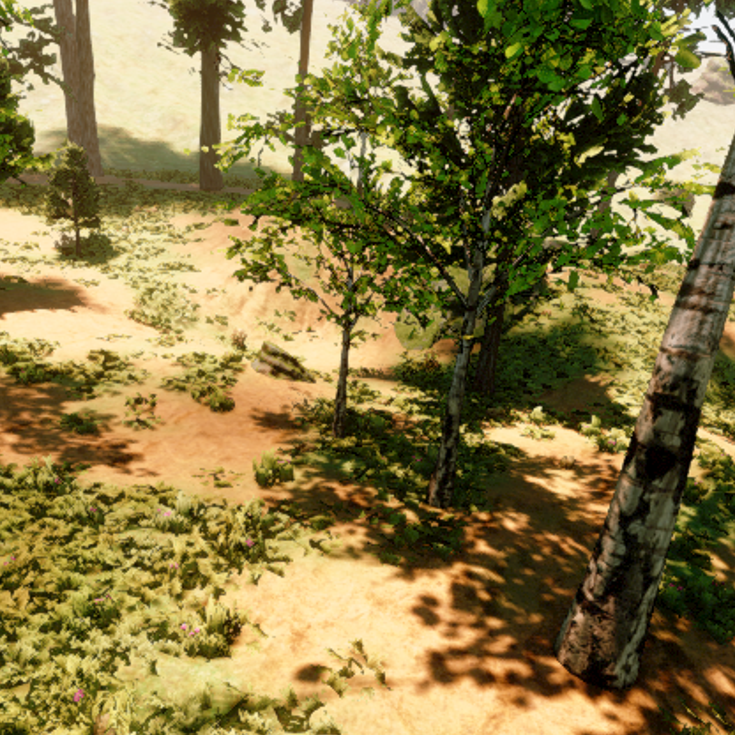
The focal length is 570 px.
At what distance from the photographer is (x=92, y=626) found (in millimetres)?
5342

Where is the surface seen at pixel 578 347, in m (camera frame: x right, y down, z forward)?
(6.88, -0.52, 18.83)

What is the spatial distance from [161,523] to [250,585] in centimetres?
168

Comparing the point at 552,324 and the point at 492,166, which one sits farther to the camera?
the point at 552,324

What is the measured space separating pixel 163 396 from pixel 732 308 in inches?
827

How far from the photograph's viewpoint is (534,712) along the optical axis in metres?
4.95

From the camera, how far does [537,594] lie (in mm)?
6889

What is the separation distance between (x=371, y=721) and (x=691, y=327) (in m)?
4.38

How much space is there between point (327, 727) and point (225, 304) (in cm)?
1689

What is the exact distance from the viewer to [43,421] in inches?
416

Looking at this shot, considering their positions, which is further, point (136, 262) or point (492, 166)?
point (136, 262)

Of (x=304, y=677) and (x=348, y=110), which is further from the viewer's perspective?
(x=348, y=110)

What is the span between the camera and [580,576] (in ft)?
24.2

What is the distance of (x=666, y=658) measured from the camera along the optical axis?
19.9 feet

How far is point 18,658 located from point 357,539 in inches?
167

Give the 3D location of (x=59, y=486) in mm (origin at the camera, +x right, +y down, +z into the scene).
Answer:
(-4506, 1777, 8014)

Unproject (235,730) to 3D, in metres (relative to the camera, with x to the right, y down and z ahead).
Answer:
(-1.08, 2.97, 4.22)

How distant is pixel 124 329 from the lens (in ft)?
53.0

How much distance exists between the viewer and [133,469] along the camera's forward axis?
9.47 metres

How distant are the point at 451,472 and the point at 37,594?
586cm

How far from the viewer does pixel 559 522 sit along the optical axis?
8905 mm

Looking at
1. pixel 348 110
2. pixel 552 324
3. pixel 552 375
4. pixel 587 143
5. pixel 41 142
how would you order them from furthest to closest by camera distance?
pixel 41 142
pixel 348 110
pixel 552 324
pixel 552 375
pixel 587 143

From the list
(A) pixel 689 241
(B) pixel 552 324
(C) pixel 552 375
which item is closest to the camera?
(A) pixel 689 241
